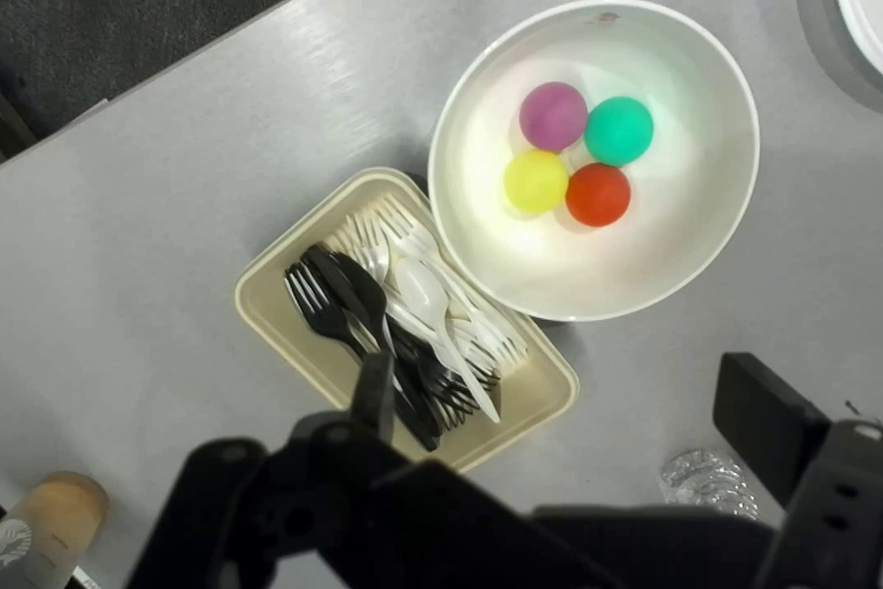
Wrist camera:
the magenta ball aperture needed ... 39 mm
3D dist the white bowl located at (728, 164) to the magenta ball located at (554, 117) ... 100 mm
